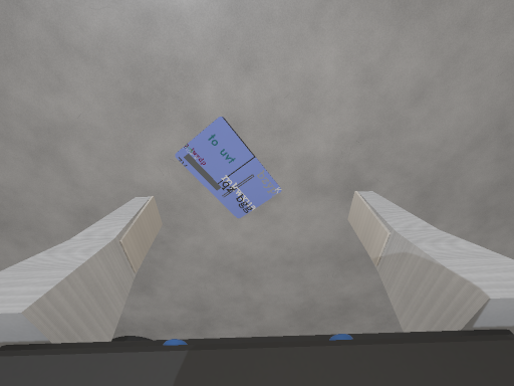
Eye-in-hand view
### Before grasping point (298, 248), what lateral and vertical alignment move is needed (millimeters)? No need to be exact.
50mm to the right, then 117mm down

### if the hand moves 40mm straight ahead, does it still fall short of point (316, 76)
yes

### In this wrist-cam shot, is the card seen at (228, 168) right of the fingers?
no

